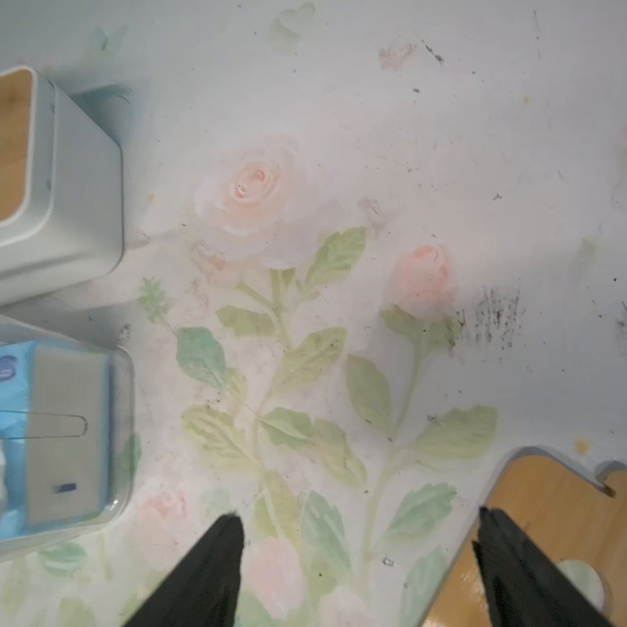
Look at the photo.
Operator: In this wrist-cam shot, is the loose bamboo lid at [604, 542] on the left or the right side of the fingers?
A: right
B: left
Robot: A
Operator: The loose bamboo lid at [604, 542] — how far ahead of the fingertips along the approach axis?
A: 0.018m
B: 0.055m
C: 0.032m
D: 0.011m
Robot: B
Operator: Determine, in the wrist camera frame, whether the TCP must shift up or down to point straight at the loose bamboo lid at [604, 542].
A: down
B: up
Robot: A
